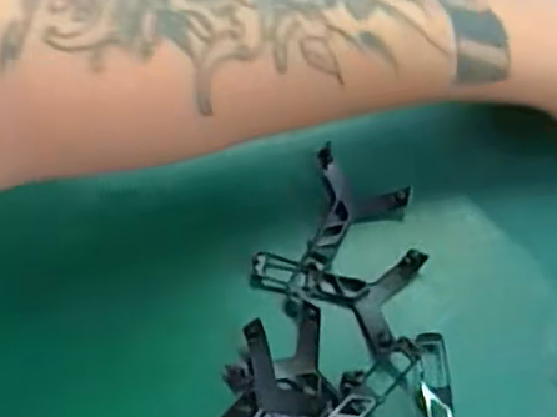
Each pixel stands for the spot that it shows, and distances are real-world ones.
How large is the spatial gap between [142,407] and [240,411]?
46 millimetres

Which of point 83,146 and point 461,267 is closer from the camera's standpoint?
point 83,146

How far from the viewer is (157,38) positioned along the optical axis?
282mm

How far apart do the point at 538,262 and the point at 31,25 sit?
10.20 inches

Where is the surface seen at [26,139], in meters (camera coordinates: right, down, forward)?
(-0.097, -0.027, 0.290)

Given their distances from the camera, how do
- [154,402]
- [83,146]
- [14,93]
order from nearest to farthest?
[14,93]
[83,146]
[154,402]

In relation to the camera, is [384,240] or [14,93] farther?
[384,240]

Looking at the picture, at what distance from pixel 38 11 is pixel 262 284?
0.568 feet

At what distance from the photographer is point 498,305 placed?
0.371 metres

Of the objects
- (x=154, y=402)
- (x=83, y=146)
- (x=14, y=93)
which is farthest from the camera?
(x=154, y=402)

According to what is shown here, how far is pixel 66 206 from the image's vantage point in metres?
0.398

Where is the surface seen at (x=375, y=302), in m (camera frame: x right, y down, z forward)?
(0.046, 0.044, 0.371)

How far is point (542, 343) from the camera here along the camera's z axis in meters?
0.363

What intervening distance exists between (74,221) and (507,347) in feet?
0.727

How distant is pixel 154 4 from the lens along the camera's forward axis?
11.15 inches

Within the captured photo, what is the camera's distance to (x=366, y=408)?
34.2 cm

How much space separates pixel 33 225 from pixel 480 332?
0.228 metres

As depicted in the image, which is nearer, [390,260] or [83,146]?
[83,146]

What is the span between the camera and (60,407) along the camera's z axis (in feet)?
1.195

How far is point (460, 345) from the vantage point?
1.194ft

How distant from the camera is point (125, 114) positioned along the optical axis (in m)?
0.290

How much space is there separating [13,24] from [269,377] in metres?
0.193

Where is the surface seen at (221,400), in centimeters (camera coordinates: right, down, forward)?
(-2.6, 8.8, 35.8)
